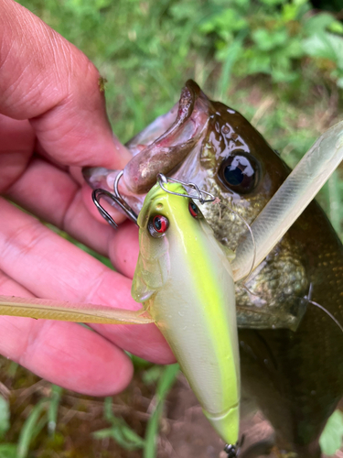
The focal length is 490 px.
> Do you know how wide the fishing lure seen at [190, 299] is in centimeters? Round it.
3 centimetres
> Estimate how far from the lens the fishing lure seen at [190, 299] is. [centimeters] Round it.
16 centimetres
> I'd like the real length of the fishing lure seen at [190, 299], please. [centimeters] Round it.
9 centimetres
